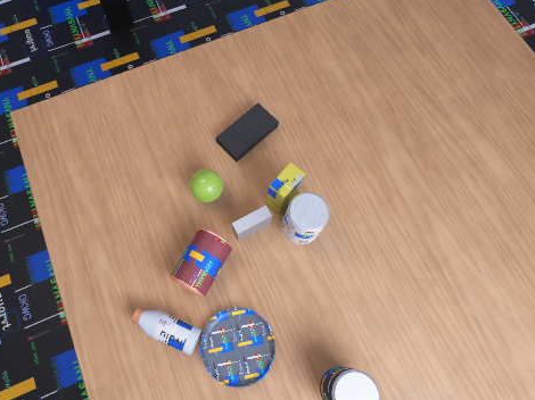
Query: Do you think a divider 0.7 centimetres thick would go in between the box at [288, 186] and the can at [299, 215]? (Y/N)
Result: Y.
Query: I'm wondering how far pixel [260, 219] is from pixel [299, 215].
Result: 8.3 centimetres.
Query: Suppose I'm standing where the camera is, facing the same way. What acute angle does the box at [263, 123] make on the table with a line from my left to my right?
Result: 44 degrees.
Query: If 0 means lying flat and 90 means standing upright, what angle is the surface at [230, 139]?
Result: 0 degrees.
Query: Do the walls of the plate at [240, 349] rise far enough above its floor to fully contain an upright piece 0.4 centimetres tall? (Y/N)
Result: Y.
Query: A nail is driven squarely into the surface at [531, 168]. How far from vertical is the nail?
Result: 0 degrees.
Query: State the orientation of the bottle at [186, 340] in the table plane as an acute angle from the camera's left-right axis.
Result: 21 degrees.
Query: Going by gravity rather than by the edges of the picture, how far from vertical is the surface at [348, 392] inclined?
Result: 90 degrees.
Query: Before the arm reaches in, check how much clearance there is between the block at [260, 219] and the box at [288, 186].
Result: 1.8 centimetres.
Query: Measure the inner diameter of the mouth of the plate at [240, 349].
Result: 13.0 centimetres.
